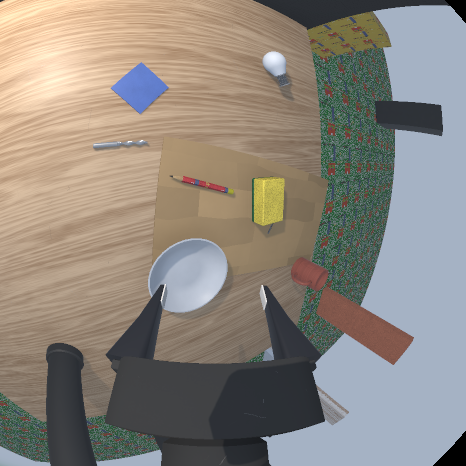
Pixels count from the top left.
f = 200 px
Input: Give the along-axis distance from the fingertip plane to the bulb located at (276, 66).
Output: about 31 centimetres
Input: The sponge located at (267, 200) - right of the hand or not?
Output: yep
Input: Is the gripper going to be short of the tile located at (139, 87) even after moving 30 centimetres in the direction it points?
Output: nope
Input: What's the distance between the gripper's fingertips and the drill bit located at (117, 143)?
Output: about 25 centimetres
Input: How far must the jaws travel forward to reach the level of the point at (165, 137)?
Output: about 22 centimetres
